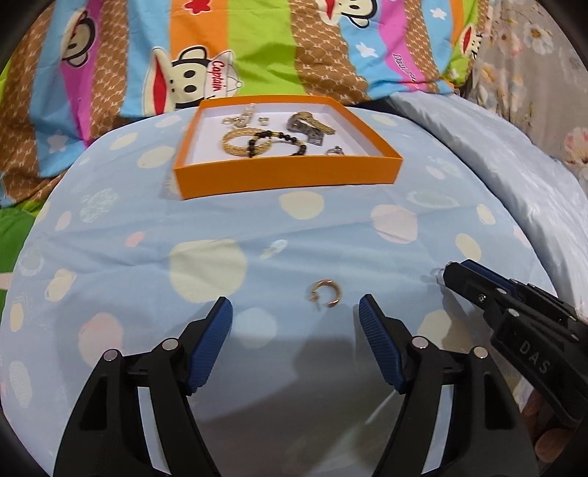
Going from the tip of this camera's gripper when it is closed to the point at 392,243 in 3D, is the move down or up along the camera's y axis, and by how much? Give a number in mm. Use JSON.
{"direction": "up", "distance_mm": 31}

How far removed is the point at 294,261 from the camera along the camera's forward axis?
0.148 metres

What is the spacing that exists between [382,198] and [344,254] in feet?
0.262

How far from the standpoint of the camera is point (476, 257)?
0.162m

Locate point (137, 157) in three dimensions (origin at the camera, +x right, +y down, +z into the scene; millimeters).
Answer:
(-196, -102, 222)

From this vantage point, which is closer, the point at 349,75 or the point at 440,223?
the point at 440,223

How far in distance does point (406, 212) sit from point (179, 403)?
0.209 metres

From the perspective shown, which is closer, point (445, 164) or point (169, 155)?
point (169, 155)

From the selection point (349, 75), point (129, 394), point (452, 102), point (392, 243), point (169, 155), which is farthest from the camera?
point (452, 102)

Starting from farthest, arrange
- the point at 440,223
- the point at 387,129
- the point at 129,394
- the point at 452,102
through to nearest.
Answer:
1. the point at 452,102
2. the point at 387,129
3. the point at 440,223
4. the point at 129,394

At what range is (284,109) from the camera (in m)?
0.316

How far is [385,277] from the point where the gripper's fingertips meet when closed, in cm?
6.5

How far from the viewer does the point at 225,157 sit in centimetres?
22.1

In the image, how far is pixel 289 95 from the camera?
303 mm

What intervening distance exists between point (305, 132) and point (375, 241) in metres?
0.180

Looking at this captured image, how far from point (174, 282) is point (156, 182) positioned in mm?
120

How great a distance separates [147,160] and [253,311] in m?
0.222

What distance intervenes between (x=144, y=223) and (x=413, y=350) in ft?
0.650

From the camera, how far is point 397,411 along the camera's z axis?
8.8 centimetres

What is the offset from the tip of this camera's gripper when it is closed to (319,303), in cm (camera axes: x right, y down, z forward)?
(1.6, 0.4, 0.0)

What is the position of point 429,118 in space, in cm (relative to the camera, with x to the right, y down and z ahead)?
(26.2, -23.3, 33.6)

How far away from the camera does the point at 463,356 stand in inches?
2.44

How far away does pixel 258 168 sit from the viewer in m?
0.171

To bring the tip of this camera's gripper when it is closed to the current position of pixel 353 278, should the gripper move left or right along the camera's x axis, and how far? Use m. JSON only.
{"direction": "right", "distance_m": 0.039}

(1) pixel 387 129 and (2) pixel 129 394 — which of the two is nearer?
(2) pixel 129 394

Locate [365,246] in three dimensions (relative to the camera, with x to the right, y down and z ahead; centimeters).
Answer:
(5.2, 0.6, 16.0)

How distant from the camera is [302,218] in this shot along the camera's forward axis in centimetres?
17.3
